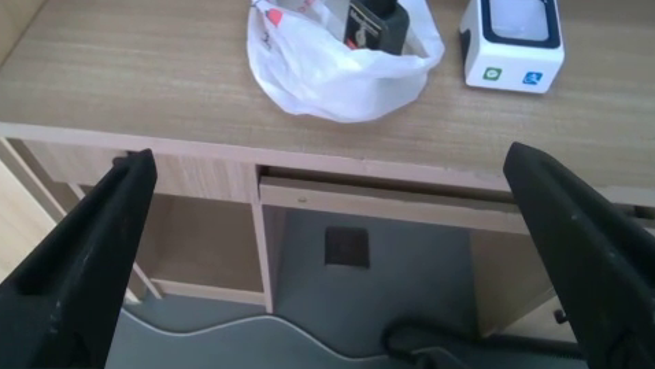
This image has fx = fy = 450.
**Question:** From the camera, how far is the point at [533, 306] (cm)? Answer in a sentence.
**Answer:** Along the camera's viewing axis, the point at [533, 306] is 85.6 cm out.

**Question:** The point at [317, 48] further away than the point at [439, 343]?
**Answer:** No.

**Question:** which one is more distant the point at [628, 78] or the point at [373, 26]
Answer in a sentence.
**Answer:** Measured from the camera, the farther of the point at [628, 78] and the point at [373, 26] is the point at [628, 78].

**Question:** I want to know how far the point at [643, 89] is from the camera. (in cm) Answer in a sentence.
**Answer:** As far as I can tell, the point at [643, 89] is 57.1 cm from the camera.

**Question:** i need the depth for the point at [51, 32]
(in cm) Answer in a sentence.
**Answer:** The range from the camera to the point at [51, 32] is 53.9 cm.

